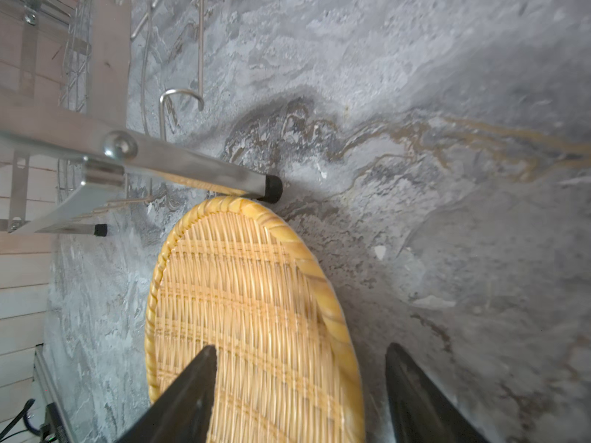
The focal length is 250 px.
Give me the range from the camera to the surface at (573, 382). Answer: 7.3 cm
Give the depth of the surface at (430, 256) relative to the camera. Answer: 9.8 cm
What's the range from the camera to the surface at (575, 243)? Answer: 7.4 cm
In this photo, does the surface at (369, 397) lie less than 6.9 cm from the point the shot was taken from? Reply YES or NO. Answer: NO
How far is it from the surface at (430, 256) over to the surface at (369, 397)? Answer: 6.5 cm
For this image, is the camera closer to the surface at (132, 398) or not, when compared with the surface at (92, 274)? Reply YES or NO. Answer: YES
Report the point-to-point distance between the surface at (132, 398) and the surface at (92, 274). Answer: 19.0 cm
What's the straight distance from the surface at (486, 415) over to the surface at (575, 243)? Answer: 6.1 cm
